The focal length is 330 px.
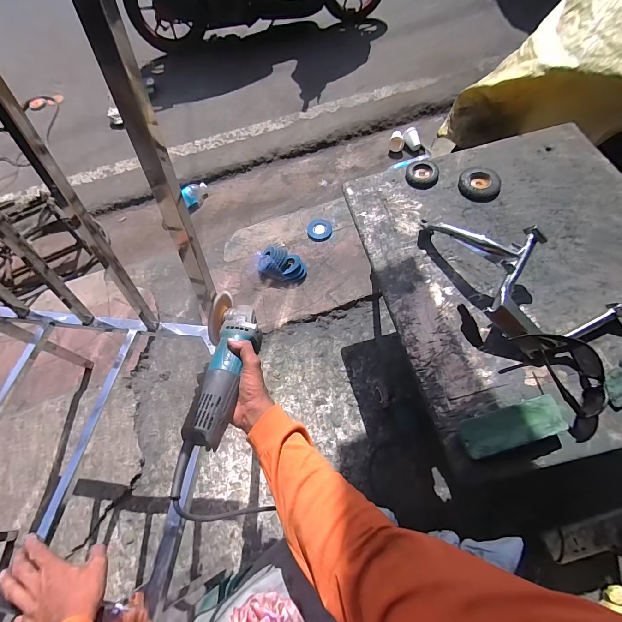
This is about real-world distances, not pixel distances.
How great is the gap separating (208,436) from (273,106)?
202.9cm

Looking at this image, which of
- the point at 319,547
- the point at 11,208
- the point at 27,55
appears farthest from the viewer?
the point at 27,55

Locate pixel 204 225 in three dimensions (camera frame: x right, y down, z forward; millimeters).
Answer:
(-514, -412, 1586)

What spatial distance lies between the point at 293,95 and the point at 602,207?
175.4 cm

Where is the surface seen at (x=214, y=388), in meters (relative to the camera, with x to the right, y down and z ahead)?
(-0.137, 0.111, 0.469)

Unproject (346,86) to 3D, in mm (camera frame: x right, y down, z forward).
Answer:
(212, -1331, 1951)

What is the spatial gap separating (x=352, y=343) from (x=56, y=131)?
2.166 meters

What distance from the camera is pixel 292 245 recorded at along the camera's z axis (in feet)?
4.358

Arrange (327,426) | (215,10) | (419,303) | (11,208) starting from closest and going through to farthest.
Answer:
(419,303)
(327,426)
(11,208)
(215,10)

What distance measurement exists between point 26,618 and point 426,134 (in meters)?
2.097

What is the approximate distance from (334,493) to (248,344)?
238mm

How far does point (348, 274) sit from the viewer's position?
124.4 cm

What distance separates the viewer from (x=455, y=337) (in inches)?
28.33

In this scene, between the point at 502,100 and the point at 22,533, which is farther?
the point at 502,100

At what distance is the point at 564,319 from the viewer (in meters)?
0.700

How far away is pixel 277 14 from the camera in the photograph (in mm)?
2174

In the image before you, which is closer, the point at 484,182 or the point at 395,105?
the point at 484,182

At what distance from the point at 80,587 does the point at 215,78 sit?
2.777 meters

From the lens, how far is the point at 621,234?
77.9 centimetres

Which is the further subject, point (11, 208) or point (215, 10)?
point (215, 10)

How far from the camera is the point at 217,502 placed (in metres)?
0.937

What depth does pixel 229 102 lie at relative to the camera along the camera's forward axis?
6.562ft

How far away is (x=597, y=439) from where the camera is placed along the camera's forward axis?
596 mm
